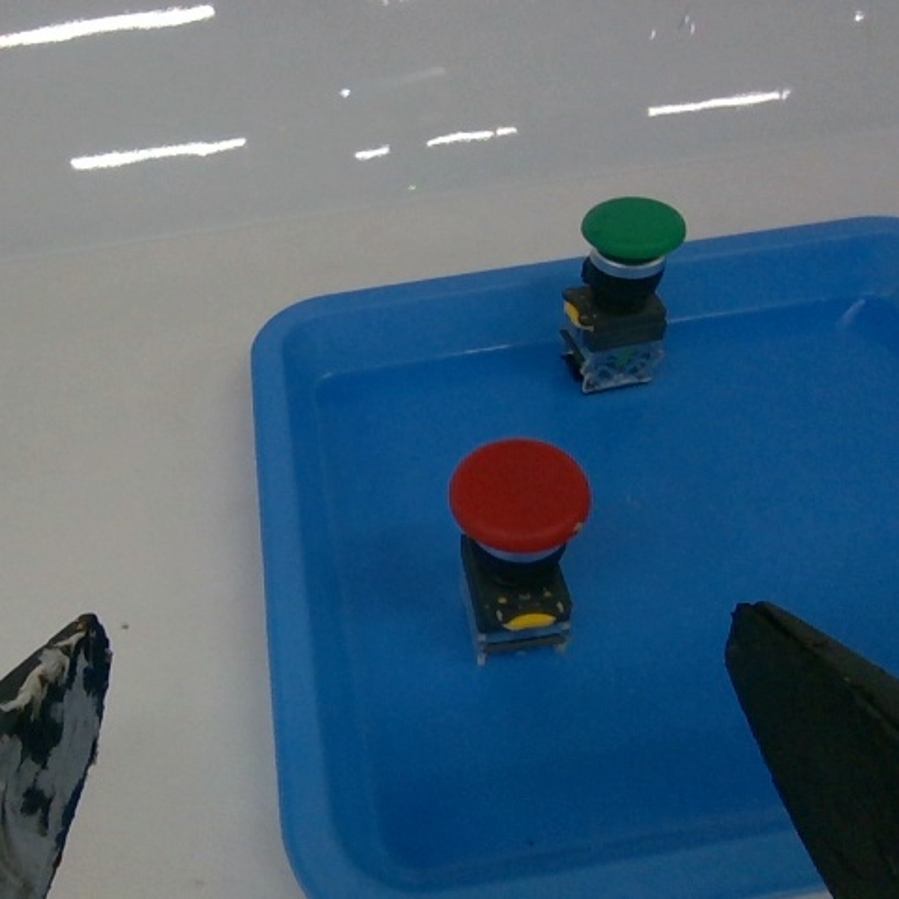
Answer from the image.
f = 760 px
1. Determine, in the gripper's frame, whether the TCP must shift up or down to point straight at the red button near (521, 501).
Down.
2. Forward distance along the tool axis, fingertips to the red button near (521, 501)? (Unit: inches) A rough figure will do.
4 in.
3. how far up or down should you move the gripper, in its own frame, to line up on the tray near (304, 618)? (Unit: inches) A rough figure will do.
Down: 4 in.
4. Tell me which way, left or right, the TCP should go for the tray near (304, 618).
Left.
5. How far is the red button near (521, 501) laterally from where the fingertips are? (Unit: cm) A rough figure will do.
Right: 4 cm.
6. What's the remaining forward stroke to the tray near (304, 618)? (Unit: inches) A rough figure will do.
4 in.
